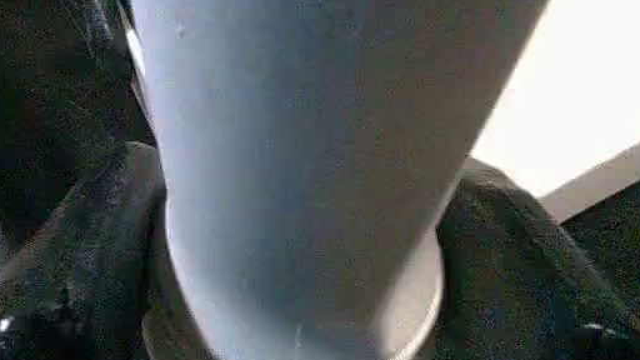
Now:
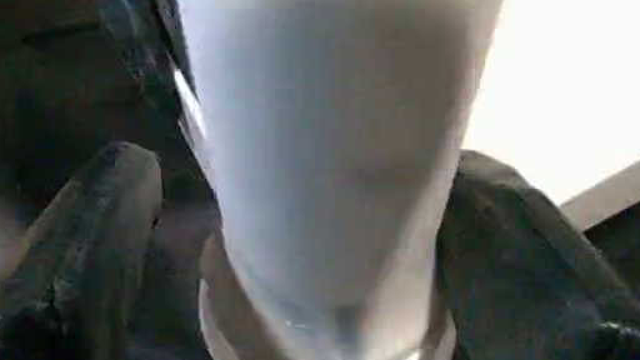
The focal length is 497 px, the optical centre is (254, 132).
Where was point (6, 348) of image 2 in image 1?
on the gripper
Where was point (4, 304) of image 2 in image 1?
on the gripper
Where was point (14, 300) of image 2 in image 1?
on the gripper
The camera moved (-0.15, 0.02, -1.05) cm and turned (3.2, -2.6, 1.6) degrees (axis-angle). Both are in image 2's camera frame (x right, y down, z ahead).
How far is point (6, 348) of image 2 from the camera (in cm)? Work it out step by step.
In image 1: it moves with the camera, so can't triangulate
Depth by eye: about 5.5 cm
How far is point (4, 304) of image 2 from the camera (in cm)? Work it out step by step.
In image 1: it moves with the camera, so can't triangulate
Depth by eye: about 5.7 cm
